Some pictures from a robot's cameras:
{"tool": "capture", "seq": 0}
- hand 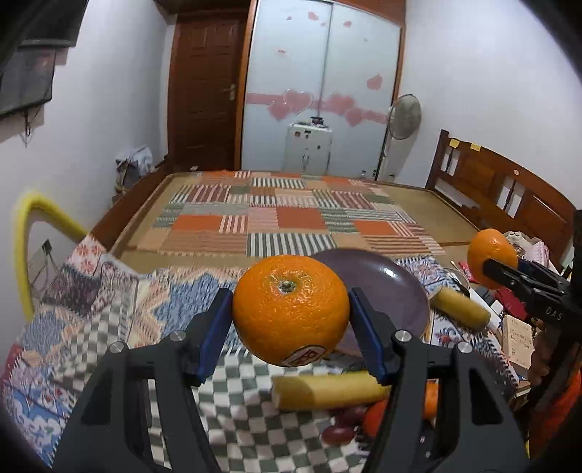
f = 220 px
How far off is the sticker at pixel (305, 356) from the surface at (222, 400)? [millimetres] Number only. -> 144
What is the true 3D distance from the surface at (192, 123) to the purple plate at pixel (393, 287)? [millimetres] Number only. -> 2702
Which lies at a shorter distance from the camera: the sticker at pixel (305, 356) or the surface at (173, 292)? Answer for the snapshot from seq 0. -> sticker at pixel (305, 356)
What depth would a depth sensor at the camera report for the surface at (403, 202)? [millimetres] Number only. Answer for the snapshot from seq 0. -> 1195
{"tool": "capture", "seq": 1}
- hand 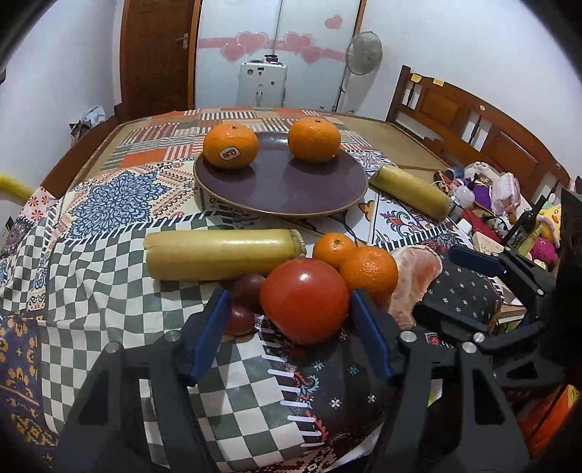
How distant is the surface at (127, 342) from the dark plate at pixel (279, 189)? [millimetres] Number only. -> 194
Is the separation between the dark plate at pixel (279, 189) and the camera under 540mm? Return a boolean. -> True
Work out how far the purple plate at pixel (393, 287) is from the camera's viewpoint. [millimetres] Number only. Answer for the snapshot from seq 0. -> 302
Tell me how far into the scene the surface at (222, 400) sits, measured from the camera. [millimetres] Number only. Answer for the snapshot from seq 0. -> 160
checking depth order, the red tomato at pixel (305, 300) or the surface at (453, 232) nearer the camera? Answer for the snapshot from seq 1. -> red tomato at pixel (305, 300)
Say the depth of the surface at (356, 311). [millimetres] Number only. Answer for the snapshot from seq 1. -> 101
